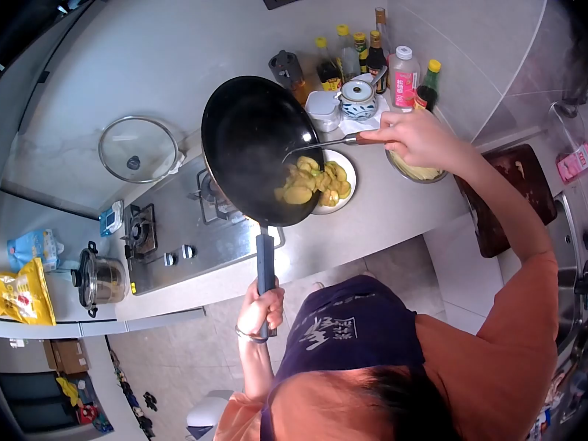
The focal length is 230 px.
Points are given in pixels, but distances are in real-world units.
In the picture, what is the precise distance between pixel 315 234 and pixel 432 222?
12.82 inches

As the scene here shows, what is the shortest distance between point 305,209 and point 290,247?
0.143 m

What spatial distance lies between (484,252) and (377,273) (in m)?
0.923

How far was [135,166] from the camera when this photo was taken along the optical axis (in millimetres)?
637

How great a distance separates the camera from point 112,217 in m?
0.869

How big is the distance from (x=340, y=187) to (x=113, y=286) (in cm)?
95.4

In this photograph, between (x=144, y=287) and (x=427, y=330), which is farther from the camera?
(x=144, y=287)

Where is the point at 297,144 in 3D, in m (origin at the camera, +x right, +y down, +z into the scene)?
(0.009, -0.178, 0.506)

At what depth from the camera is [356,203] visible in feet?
1.902

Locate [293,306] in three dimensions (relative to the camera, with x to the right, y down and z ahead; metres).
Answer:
(-0.002, 0.563, 1.408)

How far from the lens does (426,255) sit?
1299 millimetres

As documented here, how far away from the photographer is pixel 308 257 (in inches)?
23.01

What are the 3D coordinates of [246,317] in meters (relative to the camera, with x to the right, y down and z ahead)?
(-0.075, 0.150, 0.324)

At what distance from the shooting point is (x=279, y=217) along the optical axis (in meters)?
0.468

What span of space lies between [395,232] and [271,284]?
1.191 feet

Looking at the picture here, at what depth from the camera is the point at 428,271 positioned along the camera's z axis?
1286mm

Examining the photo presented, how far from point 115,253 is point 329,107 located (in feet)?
3.627

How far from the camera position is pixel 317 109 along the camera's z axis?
55.5 centimetres

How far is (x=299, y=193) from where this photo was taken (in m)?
0.528
